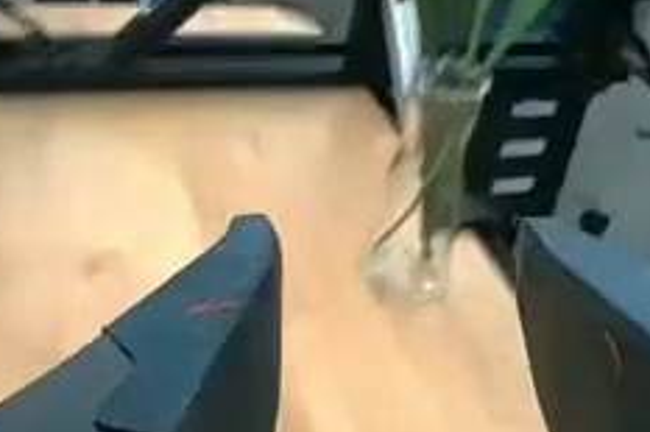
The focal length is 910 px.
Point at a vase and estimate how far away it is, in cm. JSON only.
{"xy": [411, 249], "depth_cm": 56.1}
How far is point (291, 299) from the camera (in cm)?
55.7
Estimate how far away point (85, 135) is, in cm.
69.1
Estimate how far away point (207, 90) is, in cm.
78.6
